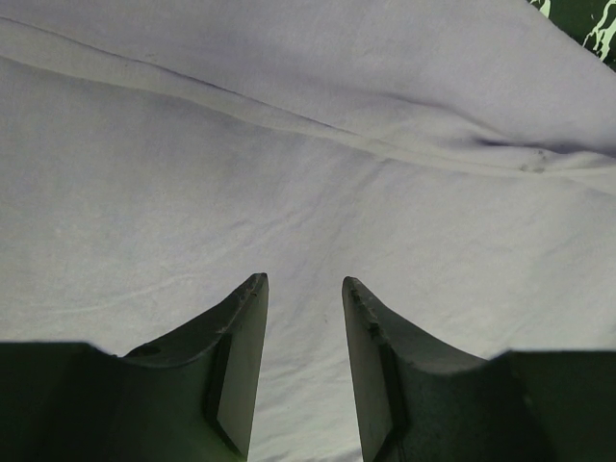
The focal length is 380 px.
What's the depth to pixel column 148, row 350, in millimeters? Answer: ~73 mm
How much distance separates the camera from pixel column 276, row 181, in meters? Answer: ~0.19 m
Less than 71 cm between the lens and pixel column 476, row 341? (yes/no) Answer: yes
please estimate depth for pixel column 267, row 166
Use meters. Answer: ~0.19 m
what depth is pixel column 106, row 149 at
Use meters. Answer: ~0.16 m
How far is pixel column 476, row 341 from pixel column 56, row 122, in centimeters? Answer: ~33 cm
